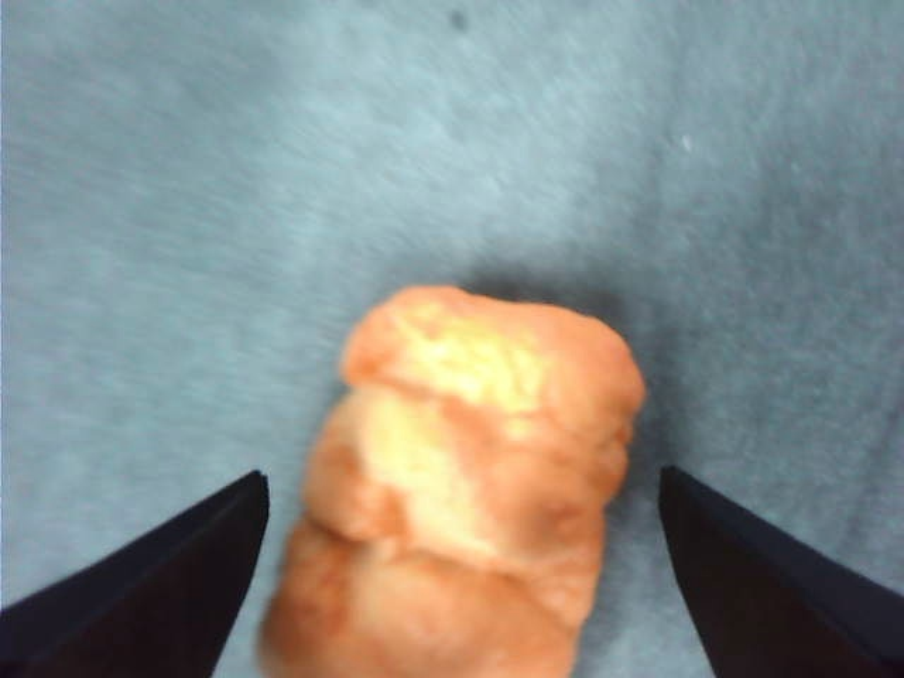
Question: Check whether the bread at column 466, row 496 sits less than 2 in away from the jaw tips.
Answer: Yes.

